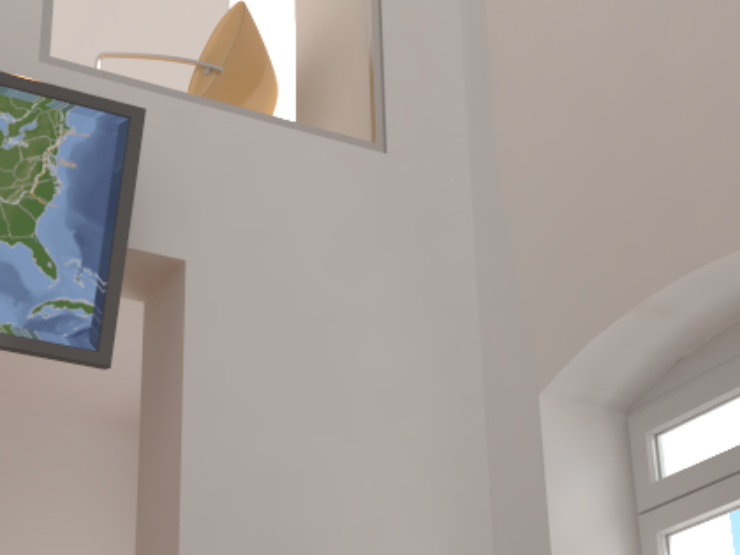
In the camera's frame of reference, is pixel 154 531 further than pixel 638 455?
No

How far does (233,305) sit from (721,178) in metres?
1.55

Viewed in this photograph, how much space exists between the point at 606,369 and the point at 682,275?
1.84 ft

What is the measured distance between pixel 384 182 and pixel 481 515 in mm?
1221

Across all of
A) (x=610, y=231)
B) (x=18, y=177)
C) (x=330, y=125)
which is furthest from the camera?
(x=330, y=125)

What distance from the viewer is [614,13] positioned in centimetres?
518

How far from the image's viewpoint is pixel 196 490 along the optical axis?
4673mm

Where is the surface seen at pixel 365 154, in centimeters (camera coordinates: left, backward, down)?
(2, -556, -43)

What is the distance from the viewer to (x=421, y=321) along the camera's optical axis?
17.6ft

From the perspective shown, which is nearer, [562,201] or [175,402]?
[175,402]

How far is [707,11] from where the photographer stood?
4.76 metres

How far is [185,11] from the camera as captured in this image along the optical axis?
214 inches

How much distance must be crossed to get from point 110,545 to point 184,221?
257 cm

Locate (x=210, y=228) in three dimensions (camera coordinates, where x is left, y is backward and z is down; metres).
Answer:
(0.52, -5.09, -0.16)

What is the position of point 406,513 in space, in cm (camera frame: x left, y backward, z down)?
(-11, -503, 76)

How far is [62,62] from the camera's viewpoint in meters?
5.07

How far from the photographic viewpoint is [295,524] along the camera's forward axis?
15.8 ft

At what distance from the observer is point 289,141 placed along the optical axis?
213 inches

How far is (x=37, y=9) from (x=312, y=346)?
1.43 m

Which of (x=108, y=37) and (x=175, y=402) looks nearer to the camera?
(x=175, y=402)

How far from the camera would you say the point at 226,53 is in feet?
17.9

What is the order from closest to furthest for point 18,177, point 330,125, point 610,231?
1. point 18,177
2. point 610,231
3. point 330,125

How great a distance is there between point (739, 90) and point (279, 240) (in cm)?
155
